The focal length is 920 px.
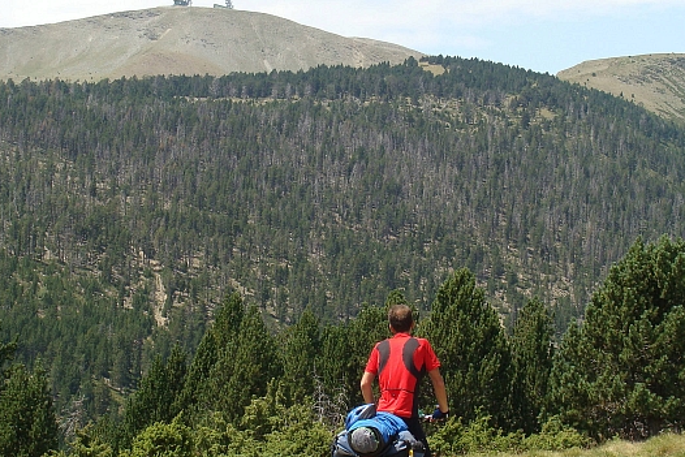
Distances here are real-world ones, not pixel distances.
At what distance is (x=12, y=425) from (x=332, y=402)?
59.4 feet

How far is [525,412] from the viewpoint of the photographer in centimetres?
4350

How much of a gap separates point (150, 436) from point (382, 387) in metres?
24.0

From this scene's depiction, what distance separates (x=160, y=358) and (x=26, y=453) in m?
17.6

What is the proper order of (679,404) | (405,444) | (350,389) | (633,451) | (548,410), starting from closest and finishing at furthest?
(405,444) < (633,451) < (679,404) < (548,410) < (350,389)

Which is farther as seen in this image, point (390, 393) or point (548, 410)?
point (548, 410)

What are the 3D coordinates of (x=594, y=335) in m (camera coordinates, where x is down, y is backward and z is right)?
(3.95, -34.21, 9.27)

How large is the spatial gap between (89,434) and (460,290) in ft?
55.7

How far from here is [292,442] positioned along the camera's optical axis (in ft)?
97.1

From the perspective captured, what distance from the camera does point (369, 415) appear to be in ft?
33.1

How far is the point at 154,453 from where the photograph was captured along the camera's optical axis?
32210mm

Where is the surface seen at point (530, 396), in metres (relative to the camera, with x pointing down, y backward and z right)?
(8.17, -44.86, 9.13)

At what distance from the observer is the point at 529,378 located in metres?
45.9

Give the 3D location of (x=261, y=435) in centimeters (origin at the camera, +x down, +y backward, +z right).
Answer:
(979, -4301, -384)

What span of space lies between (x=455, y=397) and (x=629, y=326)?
31.1 feet

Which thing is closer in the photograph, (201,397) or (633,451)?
(633,451)

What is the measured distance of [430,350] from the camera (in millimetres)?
10483

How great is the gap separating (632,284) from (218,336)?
33.0 m

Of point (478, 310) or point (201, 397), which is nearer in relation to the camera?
point (478, 310)

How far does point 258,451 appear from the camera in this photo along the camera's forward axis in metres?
30.0

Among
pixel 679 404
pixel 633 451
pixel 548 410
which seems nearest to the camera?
pixel 633 451

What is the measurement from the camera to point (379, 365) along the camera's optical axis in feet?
34.1

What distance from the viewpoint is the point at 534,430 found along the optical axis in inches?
1687
